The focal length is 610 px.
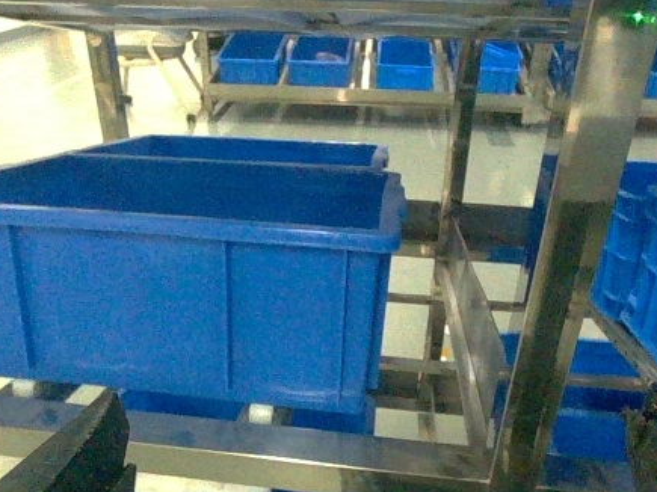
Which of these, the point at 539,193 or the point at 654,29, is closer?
the point at 654,29

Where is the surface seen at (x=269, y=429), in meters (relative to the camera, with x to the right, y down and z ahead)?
(-0.050, 0.158, 0.516)

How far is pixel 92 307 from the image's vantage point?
1.734 feet

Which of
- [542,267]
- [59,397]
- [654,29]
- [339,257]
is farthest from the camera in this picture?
[59,397]

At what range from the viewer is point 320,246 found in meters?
0.475

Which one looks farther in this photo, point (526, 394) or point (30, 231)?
point (30, 231)

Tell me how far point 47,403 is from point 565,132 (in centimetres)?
47.8

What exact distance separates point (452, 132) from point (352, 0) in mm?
537

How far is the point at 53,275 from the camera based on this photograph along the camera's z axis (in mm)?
524

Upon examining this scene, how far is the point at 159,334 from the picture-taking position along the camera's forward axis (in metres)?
0.527

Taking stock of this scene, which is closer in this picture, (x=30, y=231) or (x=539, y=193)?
(x=539, y=193)

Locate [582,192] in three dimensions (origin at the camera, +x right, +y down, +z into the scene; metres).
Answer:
(0.144, -0.030, 0.347)

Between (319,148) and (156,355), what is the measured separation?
641 mm

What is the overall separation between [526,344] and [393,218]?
0.564 feet

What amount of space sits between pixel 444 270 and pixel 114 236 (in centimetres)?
64.3

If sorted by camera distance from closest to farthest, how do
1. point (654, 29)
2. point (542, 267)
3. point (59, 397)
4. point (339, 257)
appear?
1. point (654, 29)
2. point (542, 267)
3. point (339, 257)
4. point (59, 397)

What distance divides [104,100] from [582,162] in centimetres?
96.5

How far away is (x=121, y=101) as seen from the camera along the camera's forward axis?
1137mm

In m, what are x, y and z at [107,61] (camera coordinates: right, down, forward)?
(-0.385, -0.323, 1.083)

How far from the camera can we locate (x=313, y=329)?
0.506m

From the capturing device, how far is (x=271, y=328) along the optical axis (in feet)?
1.677

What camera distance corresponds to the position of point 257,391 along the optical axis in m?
0.533

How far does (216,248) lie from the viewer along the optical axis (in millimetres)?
493
